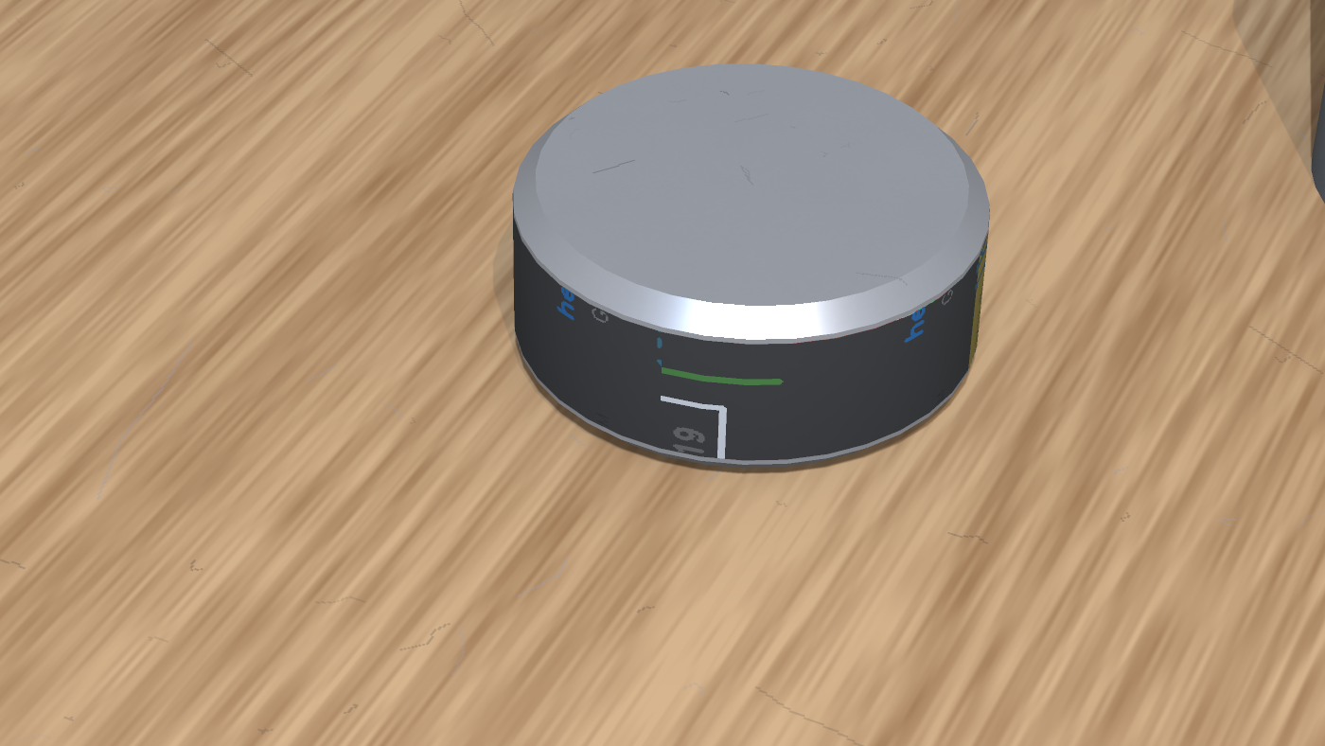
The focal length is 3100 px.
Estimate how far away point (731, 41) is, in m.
0.654
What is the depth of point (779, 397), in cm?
52.6
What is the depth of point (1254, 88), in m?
0.643
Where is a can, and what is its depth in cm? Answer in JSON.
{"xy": [749, 264], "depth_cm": 52.9}
